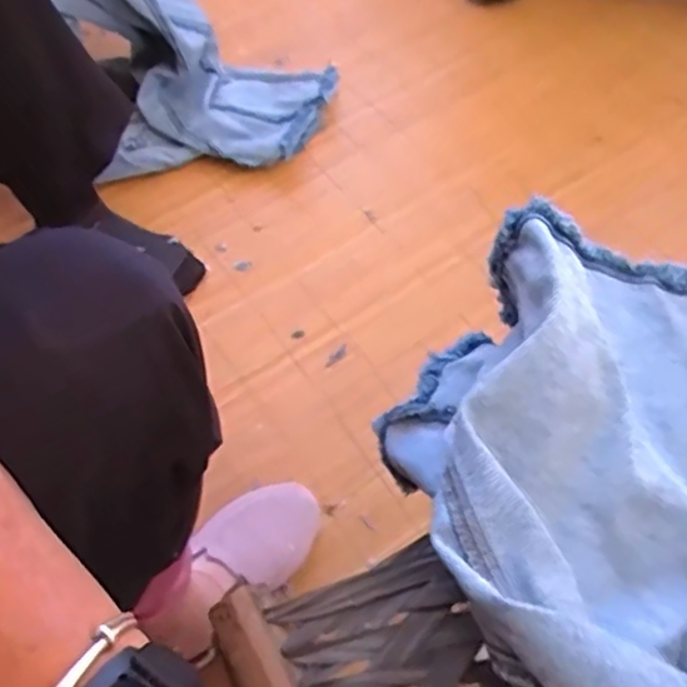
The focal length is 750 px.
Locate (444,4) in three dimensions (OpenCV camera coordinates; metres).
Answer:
(0.165, -0.561, 1.235)

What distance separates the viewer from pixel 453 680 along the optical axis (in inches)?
15.40

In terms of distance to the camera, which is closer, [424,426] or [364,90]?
[424,426]

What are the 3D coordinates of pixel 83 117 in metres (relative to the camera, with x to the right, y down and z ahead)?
(-0.433, -0.377, 1.199)

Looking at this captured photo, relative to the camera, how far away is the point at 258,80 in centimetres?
111.4

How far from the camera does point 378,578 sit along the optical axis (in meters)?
0.41

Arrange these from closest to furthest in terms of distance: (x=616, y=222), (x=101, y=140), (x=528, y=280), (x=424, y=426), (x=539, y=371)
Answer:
(x=539, y=371) < (x=528, y=280) < (x=424, y=426) < (x=616, y=222) < (x=101, y=140)

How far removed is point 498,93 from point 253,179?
0.37m

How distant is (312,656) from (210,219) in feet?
2.27

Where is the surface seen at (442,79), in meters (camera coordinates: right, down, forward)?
(0.144, -0.393, 1.111)

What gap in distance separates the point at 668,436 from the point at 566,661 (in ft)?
0.54

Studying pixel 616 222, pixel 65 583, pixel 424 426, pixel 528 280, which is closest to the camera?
pixel 65 583

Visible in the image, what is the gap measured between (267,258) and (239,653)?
604 millimetres

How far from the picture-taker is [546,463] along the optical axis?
37.8 cm

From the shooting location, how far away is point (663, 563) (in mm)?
378

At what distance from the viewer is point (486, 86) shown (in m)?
1.08

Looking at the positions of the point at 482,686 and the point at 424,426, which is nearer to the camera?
the point at 482,686

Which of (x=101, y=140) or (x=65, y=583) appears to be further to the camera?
(x=101, y=140)

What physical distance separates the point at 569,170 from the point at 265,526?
599mm

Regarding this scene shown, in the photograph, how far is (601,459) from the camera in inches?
15.04

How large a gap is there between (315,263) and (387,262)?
87mm

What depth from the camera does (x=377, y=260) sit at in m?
0.92

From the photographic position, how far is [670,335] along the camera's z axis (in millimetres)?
437
